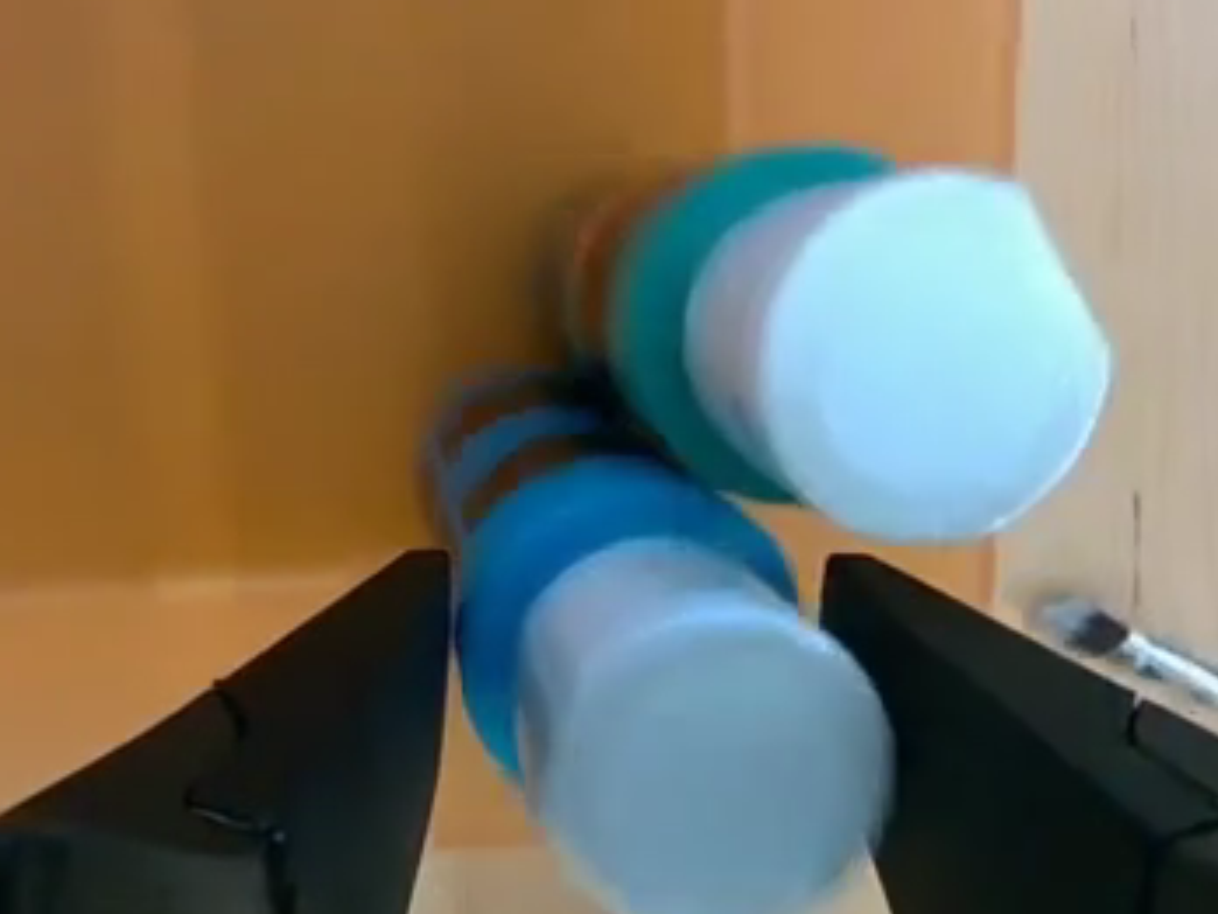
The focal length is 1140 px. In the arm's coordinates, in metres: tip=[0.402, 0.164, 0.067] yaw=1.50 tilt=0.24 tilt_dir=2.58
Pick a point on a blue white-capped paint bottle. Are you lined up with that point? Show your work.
Blue white-capped paint bottle: at (666, 716)
Going straight down, the gripper lands at: (632, 601)
Gap right in the image ≈ -0.004 m
Gap up in the image ≈ 0.001 m
Image right, in the arm's axes = (cos(yaw), sin(yaw)) = (cos(1.50), sin(1.50)) = (0.071, 0.997)
Image up, in the arm's axes = (-sin(yaw), cos(yaw)) = (-0.997, 0.071)
Move = gap right * image right + gap up * image up = -0.004 * (0.071, 0.997) + 0.001 * (-0.997, 0.071) = (-0.001, -0.004) m
Goal = tip + move = (0.402, 0.164) + (-0.001, -0.004) = (0.401, 0.160) m
Length of the move = sqrt((-0.001)^2 + (-0.004)^2) = 0.004 m
Lined up (within 0.02 m)? 0.004 < 0.02, so yes
